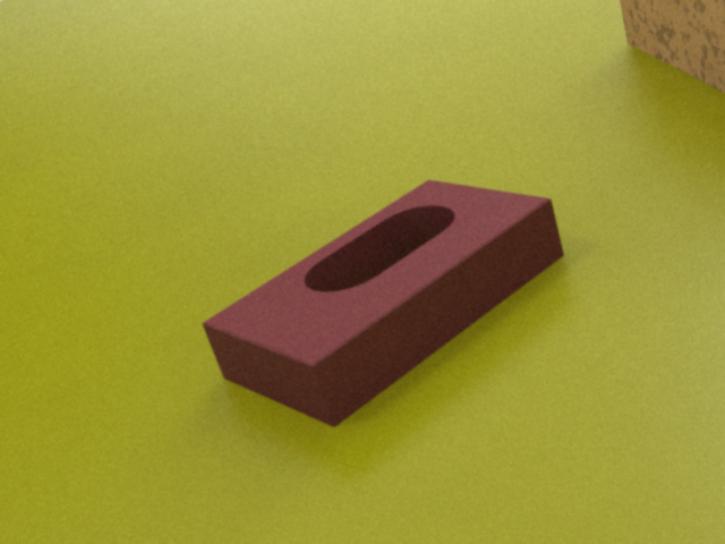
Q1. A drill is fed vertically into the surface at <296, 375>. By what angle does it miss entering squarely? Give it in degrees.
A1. 90

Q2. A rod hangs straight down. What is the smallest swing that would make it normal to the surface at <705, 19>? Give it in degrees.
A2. 90

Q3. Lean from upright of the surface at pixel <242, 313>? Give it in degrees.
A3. 90

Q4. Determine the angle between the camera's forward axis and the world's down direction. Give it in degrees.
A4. 65

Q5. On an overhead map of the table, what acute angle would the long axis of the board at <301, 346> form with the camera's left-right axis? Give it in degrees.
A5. 41

